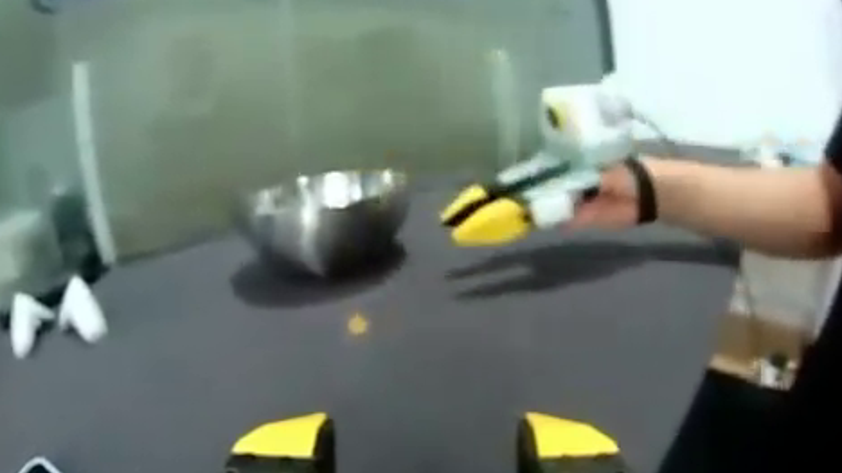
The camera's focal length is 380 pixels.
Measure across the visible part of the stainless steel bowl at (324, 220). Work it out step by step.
Actual size ≈ 16.7 cm
Edges: (245, 237), (405, 212)
Apparent size = √((405 − 245)² + (237 − 212)²) = 162 px
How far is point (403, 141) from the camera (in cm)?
85.1
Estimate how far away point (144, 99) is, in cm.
49.4
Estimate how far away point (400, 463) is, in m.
0.17
